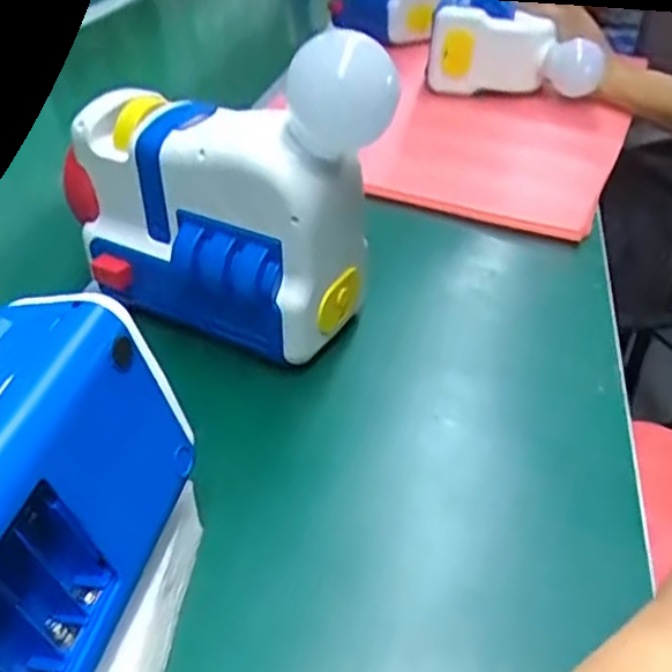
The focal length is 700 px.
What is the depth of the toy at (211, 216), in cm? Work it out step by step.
Edges: (71, 122), (390, 122)
True span ≈ 20.1 cm
Span in pixels = 390 - 71 = 319 px
Depth = focal length × true span / span in pixels = 700 × 20.1 / 319 = 44.1 cm
